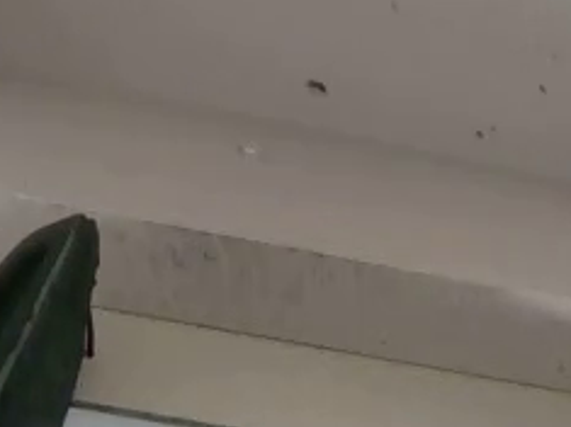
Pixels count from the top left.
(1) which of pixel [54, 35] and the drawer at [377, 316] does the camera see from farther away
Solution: Pixel [54, 35].
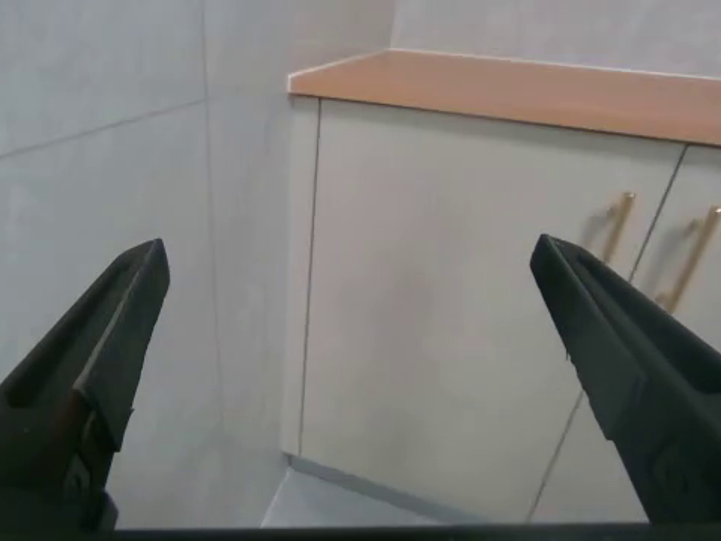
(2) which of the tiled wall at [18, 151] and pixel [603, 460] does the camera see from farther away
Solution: Pixel [603, 460].
